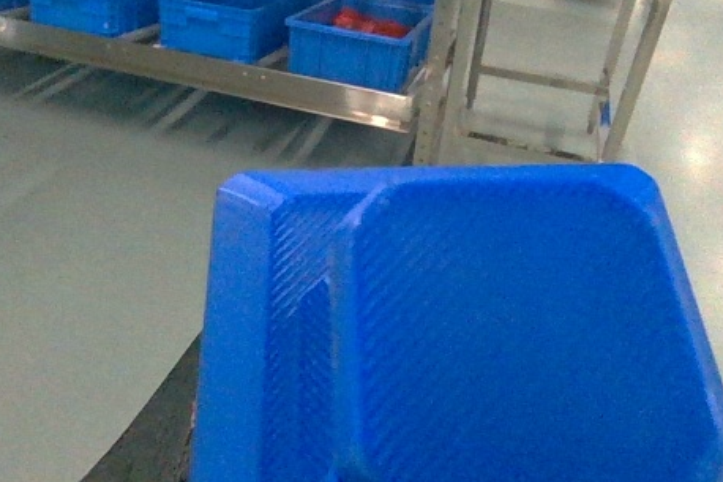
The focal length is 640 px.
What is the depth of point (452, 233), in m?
0.063
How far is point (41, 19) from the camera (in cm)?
205.4
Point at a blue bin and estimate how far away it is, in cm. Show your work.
Location: (346, 56)
Edges: (290, 26), (423, 52)
Size in the image = √((423 − 290)² + (52 − 26)²) = 136 px
Real size ≈ 39.5 cm
Distance from the camera = focal length × real size / size in the image = 640 × 39.5 / 136 = 185.9 cm
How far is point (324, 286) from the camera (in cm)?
6.8
